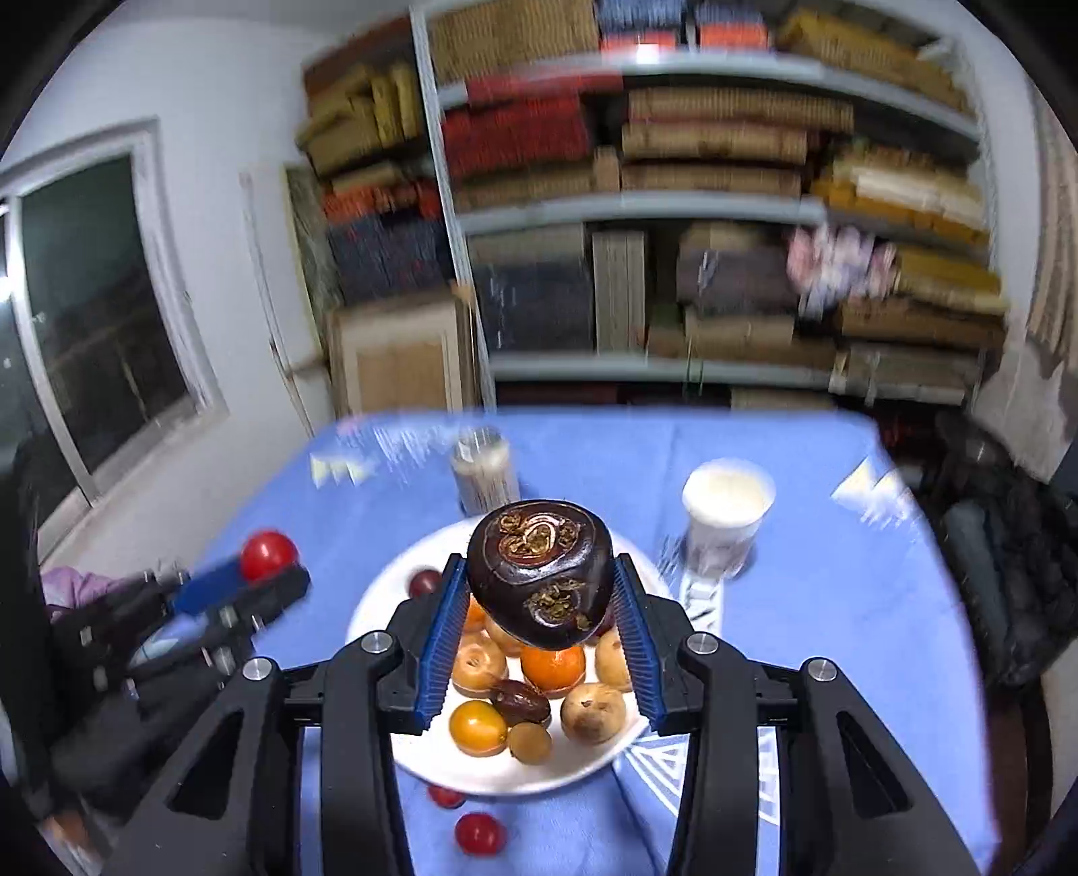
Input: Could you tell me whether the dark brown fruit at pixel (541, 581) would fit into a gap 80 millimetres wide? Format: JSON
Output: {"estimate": true}
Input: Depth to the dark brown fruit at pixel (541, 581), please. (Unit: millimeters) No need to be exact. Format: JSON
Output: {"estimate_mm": 106}
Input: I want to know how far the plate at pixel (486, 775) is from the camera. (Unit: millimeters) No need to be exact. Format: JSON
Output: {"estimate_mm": 208}
